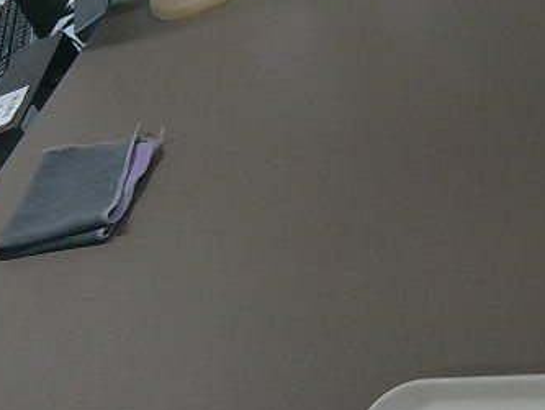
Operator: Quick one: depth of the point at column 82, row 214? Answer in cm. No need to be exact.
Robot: 64 cm
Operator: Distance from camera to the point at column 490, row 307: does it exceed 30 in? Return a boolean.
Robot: False
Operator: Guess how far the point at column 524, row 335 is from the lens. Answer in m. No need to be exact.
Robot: 0.39 m
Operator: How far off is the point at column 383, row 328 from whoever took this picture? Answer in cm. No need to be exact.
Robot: 44 cm
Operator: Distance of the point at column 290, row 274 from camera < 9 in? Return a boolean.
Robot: False
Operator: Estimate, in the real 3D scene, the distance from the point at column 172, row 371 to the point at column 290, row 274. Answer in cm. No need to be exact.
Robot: 10 cm
